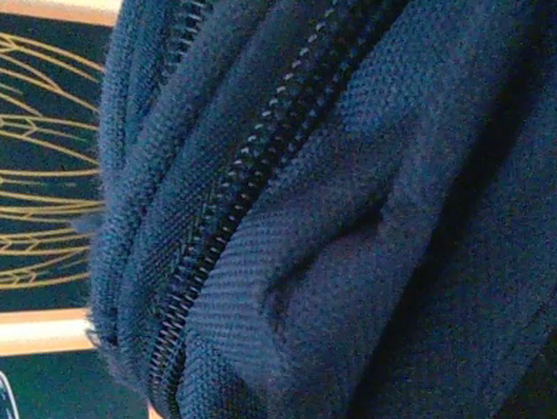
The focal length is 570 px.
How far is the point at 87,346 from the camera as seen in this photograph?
0.587 metres

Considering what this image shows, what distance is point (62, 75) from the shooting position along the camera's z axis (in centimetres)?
62.7

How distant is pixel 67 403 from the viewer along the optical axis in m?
0.574

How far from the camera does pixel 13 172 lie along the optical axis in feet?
1.956

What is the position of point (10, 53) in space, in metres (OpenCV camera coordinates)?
(-0.274, -0.158, 0.615)

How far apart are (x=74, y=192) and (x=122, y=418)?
243mm

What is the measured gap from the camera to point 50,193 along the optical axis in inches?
23.76

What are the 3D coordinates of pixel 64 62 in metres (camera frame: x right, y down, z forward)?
(-0.225, -0.154, 0.631)

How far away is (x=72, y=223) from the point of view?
1.981ft

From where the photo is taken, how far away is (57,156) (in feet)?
2.008

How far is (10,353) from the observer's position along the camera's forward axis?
1.857 feet

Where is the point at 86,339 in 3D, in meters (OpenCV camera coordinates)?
(-0.199, 0.135, 0.587)

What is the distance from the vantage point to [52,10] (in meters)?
0.636
